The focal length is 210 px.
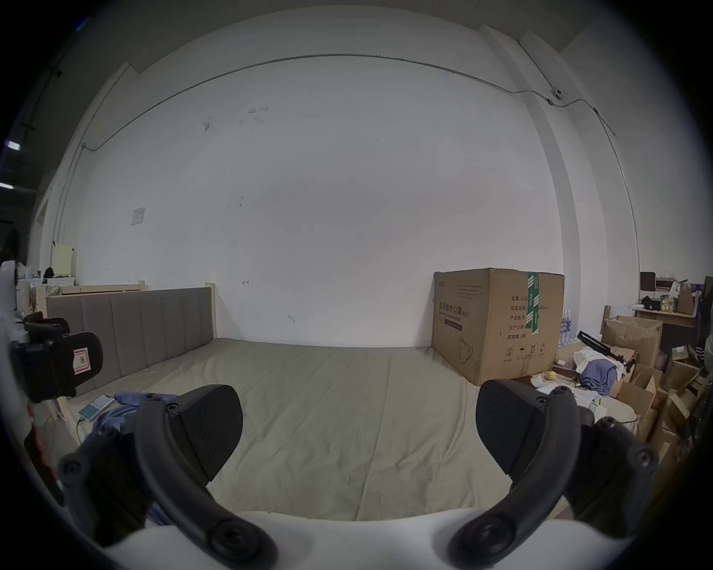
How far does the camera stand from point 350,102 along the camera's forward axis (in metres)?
1.255

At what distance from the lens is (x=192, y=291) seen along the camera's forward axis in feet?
3.315

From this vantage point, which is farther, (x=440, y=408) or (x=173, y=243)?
(x=173, y=243)

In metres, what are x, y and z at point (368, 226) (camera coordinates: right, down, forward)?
(0.080, -0.368, 1.282)

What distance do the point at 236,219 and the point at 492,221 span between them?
1.799 m

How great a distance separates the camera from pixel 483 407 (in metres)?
0.076

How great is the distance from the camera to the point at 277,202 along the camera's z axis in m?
1.275

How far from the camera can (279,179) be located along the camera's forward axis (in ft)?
4.173

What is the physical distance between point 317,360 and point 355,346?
341 millimetres

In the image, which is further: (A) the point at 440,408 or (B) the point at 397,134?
(B) the point at 397,134

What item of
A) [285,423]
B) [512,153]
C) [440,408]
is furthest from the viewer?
[512,153]

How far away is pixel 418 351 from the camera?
120.7cm

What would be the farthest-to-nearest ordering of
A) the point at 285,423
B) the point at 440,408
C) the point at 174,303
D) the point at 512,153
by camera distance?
the point at 512,153 → the point at 174,303 → the point at 440,408 → the point at 285,423

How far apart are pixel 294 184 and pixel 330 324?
0.955 metres

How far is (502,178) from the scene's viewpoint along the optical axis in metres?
1.244

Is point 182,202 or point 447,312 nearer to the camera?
point 447,312

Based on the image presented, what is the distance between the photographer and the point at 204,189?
126.3 centimetres

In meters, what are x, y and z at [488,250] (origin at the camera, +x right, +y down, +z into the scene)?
(0.917, -0.241, 1.264)

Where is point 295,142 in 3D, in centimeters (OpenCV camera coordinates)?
(-44.0, -103.9, 126.5)

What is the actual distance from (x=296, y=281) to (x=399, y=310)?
2.205ft

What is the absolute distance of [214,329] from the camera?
1253 mm

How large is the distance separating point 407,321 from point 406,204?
755 millimetres

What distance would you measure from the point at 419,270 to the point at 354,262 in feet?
1.351
